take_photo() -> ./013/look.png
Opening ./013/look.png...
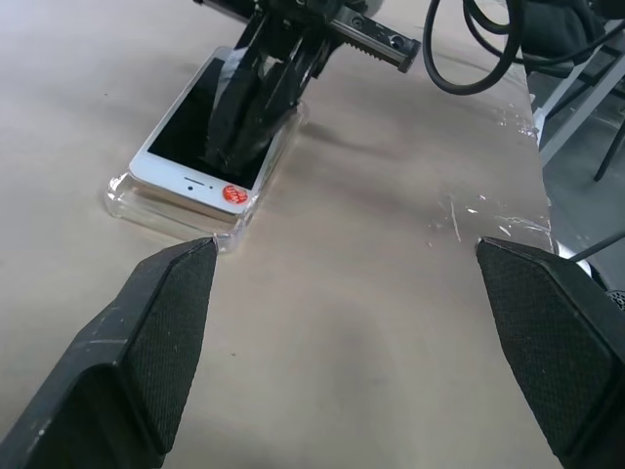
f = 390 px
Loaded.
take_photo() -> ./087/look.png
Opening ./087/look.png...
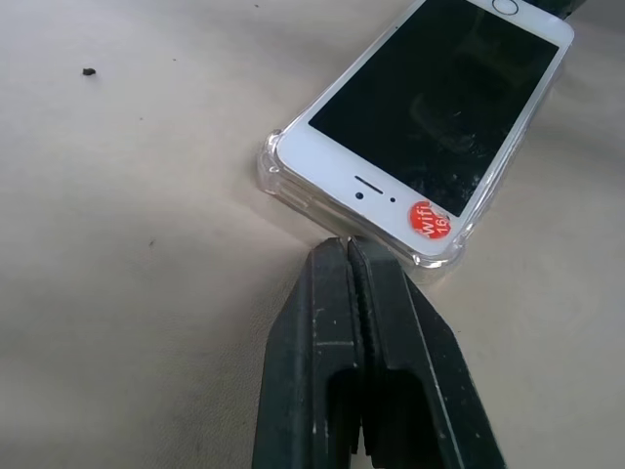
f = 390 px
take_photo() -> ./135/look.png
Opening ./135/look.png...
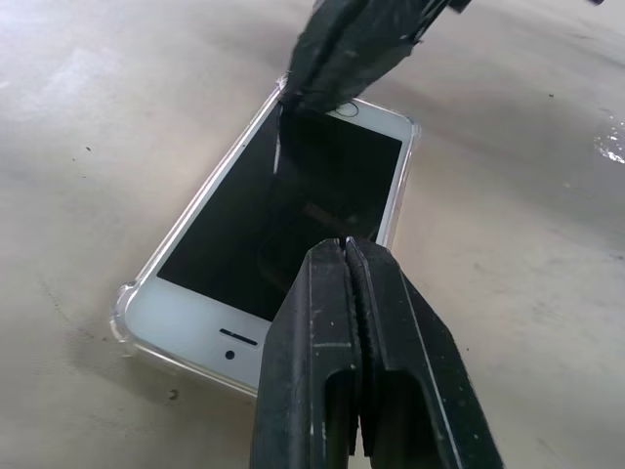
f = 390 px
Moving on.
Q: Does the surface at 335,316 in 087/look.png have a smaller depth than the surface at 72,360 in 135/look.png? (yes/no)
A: Yes.
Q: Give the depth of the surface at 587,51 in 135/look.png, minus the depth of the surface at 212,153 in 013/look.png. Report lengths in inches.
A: 2.1 inches.
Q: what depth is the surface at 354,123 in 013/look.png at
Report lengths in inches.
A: About 9.4 inches.
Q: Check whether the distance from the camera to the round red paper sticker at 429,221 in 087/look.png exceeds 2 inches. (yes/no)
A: Yes.
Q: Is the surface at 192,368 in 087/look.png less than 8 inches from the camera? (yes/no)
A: Yes.
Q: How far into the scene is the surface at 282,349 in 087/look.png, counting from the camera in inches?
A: About 2.5 inches.
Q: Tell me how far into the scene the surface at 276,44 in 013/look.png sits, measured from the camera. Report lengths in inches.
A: About 6.8 inches.
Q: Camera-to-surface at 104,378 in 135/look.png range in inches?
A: About 3.4 inches.
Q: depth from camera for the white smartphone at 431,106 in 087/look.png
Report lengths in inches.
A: About 4.7 inches.
